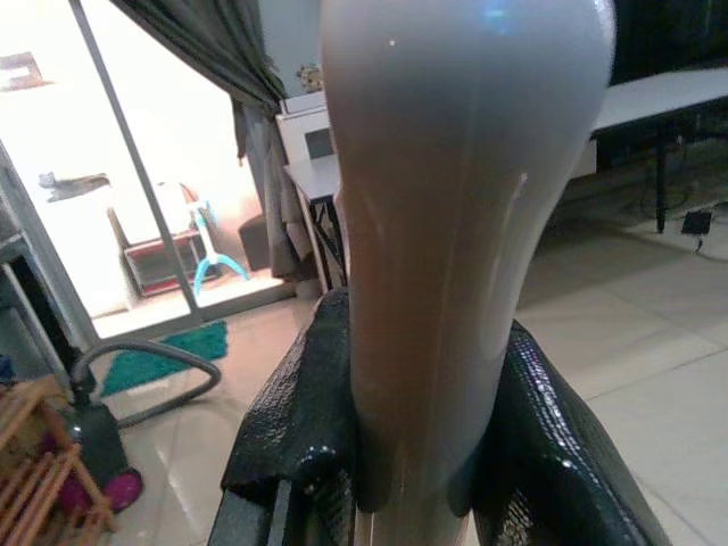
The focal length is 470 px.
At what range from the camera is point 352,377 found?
0.204 feet

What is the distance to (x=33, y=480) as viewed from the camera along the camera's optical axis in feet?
3.207

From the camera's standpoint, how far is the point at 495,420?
0.219 feet

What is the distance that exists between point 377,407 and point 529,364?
2.5 centimetres

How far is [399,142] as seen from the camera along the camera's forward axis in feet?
0.183

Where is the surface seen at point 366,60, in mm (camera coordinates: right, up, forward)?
(0, 24, 52)

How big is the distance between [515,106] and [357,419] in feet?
0.142

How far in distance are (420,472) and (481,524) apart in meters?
0.020

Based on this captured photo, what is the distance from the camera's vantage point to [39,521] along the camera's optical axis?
35.18 inches

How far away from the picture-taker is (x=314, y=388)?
6.2 cm

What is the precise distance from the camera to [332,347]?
6.7 cm

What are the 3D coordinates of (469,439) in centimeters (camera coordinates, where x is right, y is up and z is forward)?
(1.4, -2.2, 6.3)

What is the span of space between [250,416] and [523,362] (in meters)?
0.041

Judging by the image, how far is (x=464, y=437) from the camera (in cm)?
6.1

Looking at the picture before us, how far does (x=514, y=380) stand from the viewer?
67 millimetres

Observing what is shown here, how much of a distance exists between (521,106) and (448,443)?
0.042 m

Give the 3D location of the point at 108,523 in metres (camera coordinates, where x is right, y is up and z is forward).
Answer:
(-0.614, -0.595, 1.100)
